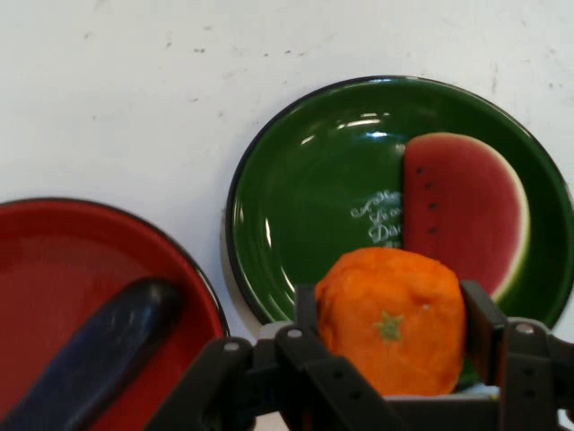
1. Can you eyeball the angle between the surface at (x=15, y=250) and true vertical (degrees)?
Roughly 53°
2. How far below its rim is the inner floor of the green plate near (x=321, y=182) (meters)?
Roughly 0.03 m
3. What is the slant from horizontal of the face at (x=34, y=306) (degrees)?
Roughly 3°
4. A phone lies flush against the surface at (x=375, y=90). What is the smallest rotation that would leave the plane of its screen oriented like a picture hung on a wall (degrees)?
Roughly 38°
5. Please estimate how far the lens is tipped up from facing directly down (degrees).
Roughly 25°
